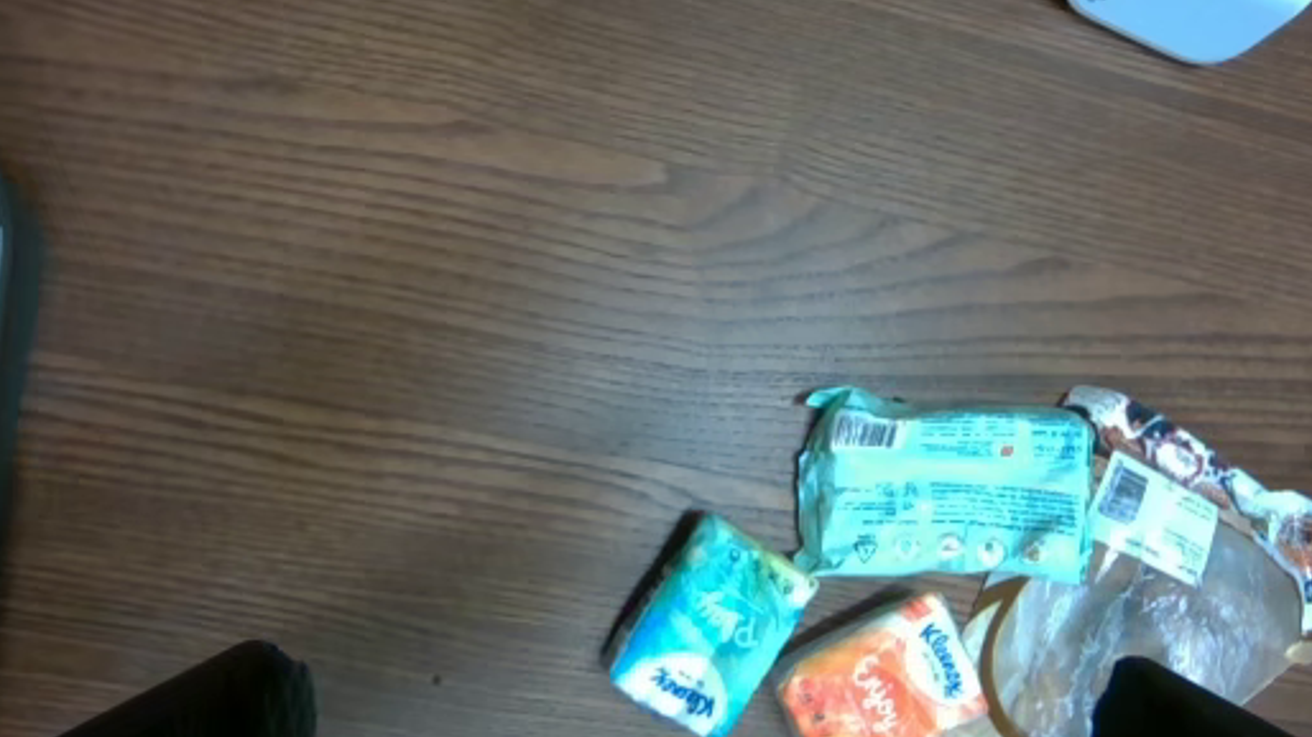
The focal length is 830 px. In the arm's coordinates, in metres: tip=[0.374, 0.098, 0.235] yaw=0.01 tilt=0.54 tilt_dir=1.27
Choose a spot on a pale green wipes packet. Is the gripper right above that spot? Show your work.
Pale green wipes packet: at (943, 490)
Where the gripper would land: (582, 515)
Error right in the picture ~ 0.141 m
Error up in the picture ~ 0.012 m
Picture right, in the arm's axes = (cos(yaw), sin(yaw)) = (cos(0.01), sin(0.01)) = (1.000, 0.010)
Picture up, in the arm's axes = (-sin(yaw), cos(yaw)) = (-0.010, 1.000)
Move = error right * picture right + error up * picture up = 0.141 * (1.000, 0.010) + 0.012 * (-0.010, 1.000) = (0.141, 0.013) m
Goal = tip + move = (0.374, 0.098) + (0.141, 0.013) = (0.515, 0.111) m
Length of the move = sqrt(0.141**2 + 0.013**2) = 0.142 m
Lined up (within 0.02 m)? 0.142 >= 0.02, so no
